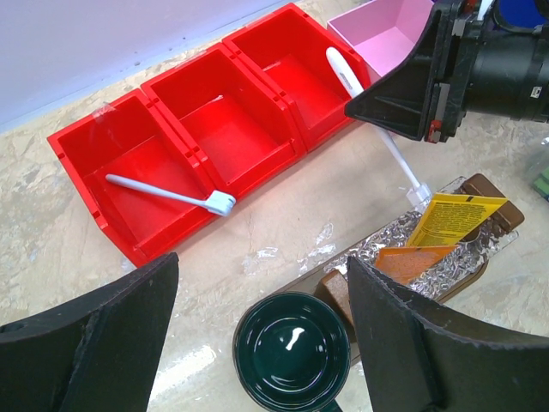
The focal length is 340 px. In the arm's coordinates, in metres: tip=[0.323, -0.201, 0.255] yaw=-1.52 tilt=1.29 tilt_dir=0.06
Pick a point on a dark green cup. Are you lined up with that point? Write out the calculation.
Dark green cup: at (290, 342)
Going straight down, the gripper lands at: (277, 316)
Error right in the image ~ 0.011 m
Error up in the image ~ -0.020 m
Image right, in the arm's axes = (cos(yaw), sin(yaw)) = (cos(-1.52), sin(-1.52)) = (0.051, -0.999)
Image up, in the arm's axes = (-sin(yaw), cos(yaw)) = (0.999, 0.051)
Move = error right * image right + error up * image up = 0.011 * (0.051, -0.999) + (-0.020) * (0.999, 0.051) = (-0.019, -0.012) m
New position = tip + move = (0.323, -0.201) + (-0.019, -0.012) = (0.304, -0.213) m
Length of the move = sqrt((-0.019)**2 + (-0.012)**2) = 0.022 m
Lined up (within 0.02 m)? 0.022 >= 0.02, so no
